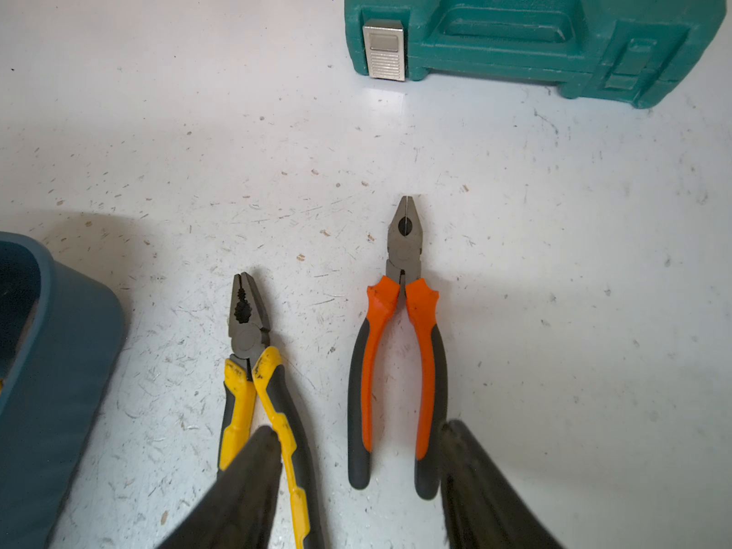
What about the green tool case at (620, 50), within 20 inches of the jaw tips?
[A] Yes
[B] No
A

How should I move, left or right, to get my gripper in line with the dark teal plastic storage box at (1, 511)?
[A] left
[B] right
A

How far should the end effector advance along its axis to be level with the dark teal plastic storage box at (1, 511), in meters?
0.022 meters

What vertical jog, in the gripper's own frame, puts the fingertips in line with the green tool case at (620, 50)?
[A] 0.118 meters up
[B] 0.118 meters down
A

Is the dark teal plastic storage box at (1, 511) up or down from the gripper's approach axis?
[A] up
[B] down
B

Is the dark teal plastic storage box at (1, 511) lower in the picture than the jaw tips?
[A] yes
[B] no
A

